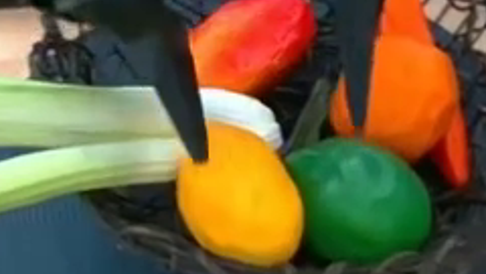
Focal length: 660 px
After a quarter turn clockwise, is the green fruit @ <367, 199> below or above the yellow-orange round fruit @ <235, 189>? below
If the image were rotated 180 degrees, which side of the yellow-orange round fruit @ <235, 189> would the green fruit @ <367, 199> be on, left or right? left
